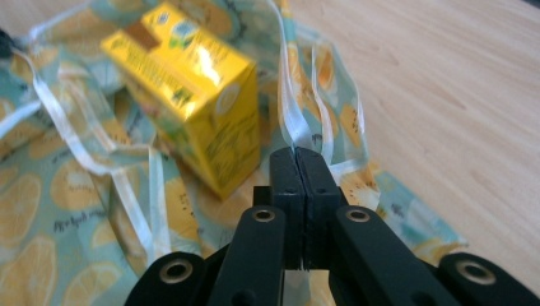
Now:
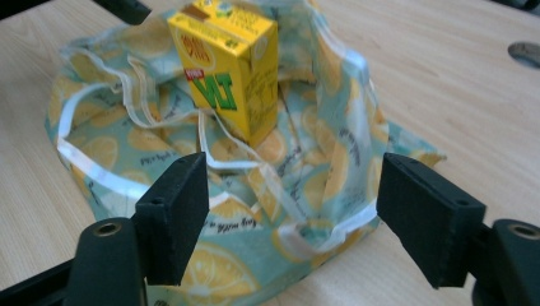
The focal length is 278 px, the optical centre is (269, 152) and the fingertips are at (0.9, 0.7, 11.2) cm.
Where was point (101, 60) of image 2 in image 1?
[34, 69]
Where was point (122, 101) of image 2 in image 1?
[58, 131]
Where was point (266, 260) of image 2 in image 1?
out of view
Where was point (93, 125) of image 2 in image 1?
[29, 153]
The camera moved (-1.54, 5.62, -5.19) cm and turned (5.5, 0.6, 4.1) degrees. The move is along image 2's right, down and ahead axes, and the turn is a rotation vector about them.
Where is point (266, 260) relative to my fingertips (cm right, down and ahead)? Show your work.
Match in image 1: out of view, so can't triangulate
Estimated depth: about 17.4 cm
Right of the camera = (x - centre x) * depth / focal length = (266 - 269) * 17.4 / 278 = -0.2 cm
Down from the camera = (y - centre y) * depth / focal length = (260 - 152) * 17.4 / 278 = 6.8 cm
From the fingertips = (right, down, depth) - fingertips = (-0.2, 6.8, 17.4) - (0.9, 0.7, 11.2) = (-1.1, 6.1, 6.2) cm
Between the fingers? no
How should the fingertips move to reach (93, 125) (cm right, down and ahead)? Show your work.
Match in image 1: (29, 153)
Lens distortion: small
Without the rotation = (29, 153) rotated by (-5.5, -0.6, -4.1) degrees = (24, 198)
Disparity in y = 198 - 125 = 73 px
Pixels from centre = 198 - 152 = 46 px
Depth = (focal length * move down - pixels from centre * move ahead) / disparity = (278 * 5.62 - 46 * (-5.19)) / 73 = (1562.36 - (-238.74)) / 73 = 1801.1 / 73 = 24.7 cm
Right of the camera: about -15.8 cm
Down from the camera: about -2.4 cm
From the fingertips = (right, down, depth) - fingertips = (-15.8, -2.4, 24.7) - (0.9, 0.7, 11.2) = (-16.7, -3.1, 13.5) cm
Between the fingers? no
